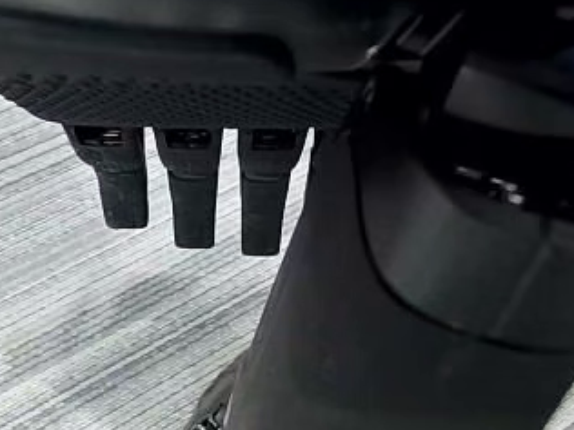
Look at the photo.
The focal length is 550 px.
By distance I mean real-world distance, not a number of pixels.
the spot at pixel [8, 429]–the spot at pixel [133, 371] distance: 116 millimeters.
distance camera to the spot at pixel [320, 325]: 59 millimeters.
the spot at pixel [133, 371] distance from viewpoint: 499 millimeters.
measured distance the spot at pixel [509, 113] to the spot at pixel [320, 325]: 29 millimeters.
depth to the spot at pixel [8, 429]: 461 millimeters.
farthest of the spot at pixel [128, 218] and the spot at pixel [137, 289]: The spot at pixel [137, 289].
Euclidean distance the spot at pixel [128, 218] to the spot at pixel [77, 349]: 375 millimeters.
